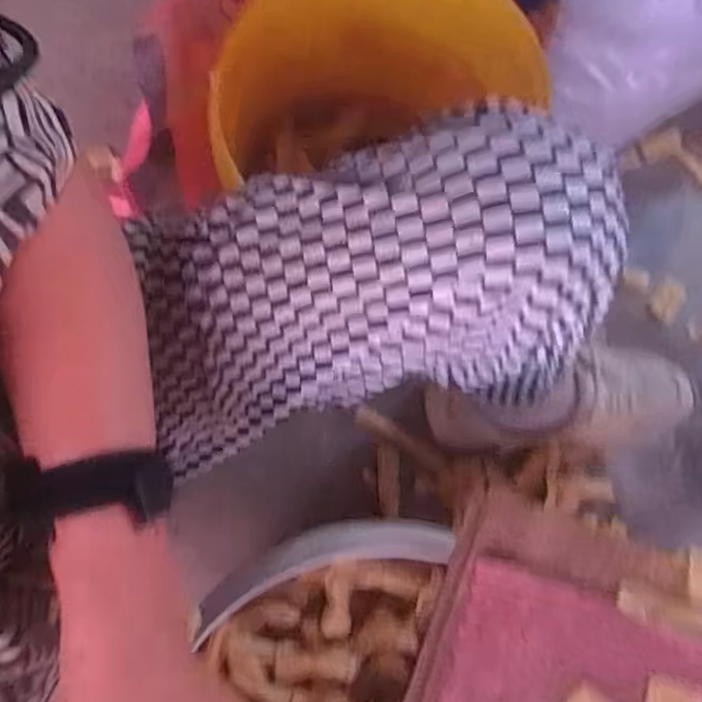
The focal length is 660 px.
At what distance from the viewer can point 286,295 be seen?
0.323 meters

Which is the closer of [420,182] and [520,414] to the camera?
[420,182]

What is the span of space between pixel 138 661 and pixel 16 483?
0.118m

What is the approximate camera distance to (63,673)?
9.17 inches

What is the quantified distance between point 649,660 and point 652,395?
36.6cm

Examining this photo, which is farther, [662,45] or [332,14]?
[662,45]

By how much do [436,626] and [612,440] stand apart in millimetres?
388

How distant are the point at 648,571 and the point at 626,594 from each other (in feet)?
0.058

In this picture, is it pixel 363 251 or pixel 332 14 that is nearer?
pixel 363 251

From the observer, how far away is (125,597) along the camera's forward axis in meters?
0.242

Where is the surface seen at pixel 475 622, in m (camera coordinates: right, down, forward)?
(0.065, 0.149, 0.374)

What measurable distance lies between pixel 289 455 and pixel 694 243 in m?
0.519

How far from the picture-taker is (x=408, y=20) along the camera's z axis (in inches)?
23.59

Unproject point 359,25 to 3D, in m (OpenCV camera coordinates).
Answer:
(0.003, -0.294, 0.607)

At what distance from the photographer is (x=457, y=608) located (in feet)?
1.235

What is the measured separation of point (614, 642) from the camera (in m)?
0.379

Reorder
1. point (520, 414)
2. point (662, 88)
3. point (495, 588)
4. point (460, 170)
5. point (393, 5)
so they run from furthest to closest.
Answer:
point (662, 88) → point (520, 414) → point (393, 5) → point (495, 588) → point (460, 170)

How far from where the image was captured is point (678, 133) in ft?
2.574

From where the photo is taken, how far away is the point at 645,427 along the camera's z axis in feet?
2.297

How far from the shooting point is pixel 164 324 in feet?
1.143

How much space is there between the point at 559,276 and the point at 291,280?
0.387 feet

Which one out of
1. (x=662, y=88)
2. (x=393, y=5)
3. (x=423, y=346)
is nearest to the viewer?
(x=423, y=346)

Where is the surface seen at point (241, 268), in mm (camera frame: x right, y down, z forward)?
(-57, -42, 330)
